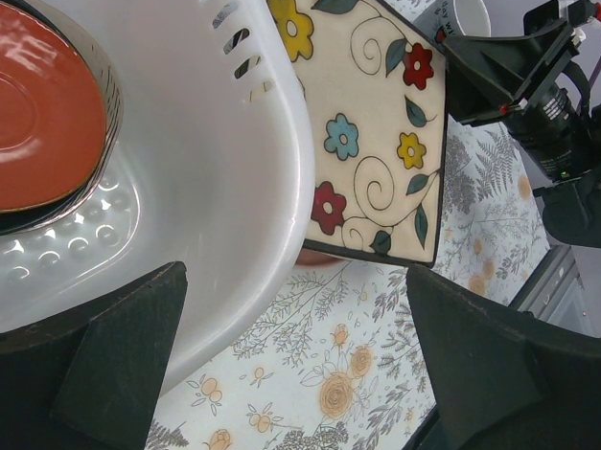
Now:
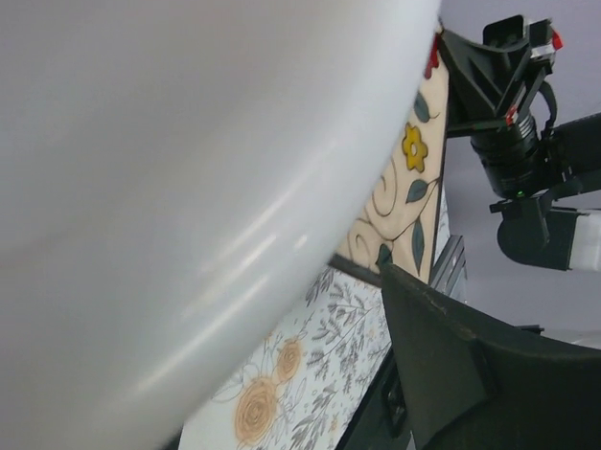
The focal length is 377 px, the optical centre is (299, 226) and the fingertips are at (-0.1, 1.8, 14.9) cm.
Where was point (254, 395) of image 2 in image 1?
[333, 384]
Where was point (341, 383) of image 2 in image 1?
[414, 383]
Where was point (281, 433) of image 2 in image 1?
[358, 414]
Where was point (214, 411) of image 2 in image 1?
[303, 391]
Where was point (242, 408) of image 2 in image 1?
[324, 392]
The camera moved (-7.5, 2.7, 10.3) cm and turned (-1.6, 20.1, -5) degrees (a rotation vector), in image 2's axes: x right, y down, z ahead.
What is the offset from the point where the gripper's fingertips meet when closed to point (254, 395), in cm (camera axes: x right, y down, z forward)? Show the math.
Same point in image 1: (333, 384)
Lens distortion: small
With the camera's turn undone = (333, 384) rotated by (1.6, -20.1, 5) degrees = (185, 374)
Parallax in x = 185 - 254 = -69 px
Pixels from centre = 185 - 299 = -114 px
Depth = (focal length * move right - pixels from centre * move ahead) / parallax = (377 * (-7.5) - (-114) * 10.3) / (-69) = (-2827.5 - (-1174.2)) / (-69) = -1653.3 / (-69) = 24.0 cm
Right of the camera = (x - centre x) * depth / focal length = (254 - 299) * 24.0 / 377 = -2.9 cm
Down from the camera = (y - centre y) * depth / focal length = (395 - 226) * 24.0 / 377 = 10.8 cm
From the fingertips = (right, down, depth) - fingertips = (-2.9, 10.8, 24.0) - (-0.1, 1.8, 14.9) = (-2.8, 9.0, 9.1) cm
Is that point where the fingertips would close? no
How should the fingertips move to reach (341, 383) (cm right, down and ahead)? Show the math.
Same point in image 1: (414, 383)
Lens distortion: small
With the camera's turn undone = (414, 383) rotated by (1.6, -20.1, 5) degrees = (265, 369)
Parallax in x = 265 - 341 = -76 px
Pixels from centre = 265 - 299 = -34 px
Depth = (focal length * move right - pixels from centre * move ahead) / parallax = (377 * (-7.5) - (-34) * 10.3) / (-76) = (-2827.5 - (-350.2)) / (-76) = -2477.3 / (-76) = 32.6 cm
Right of the camera = (x - centre x) * depth / focal length = (341 - 299) * 32.6 / 377 = 3.6 cm
Down from the camera = (y - centre y) * depth / focal length = (383 - 226) * 32.6 / 377 = 13.6 cm
From the fingertips = (right, down, depth) - fingertips = (3.6, 13.6, 32.6) - (-0.1, 1.8, 14.9) = (3.7, 11.8, 17.7) cm
Is that point where the fingertips would close? no
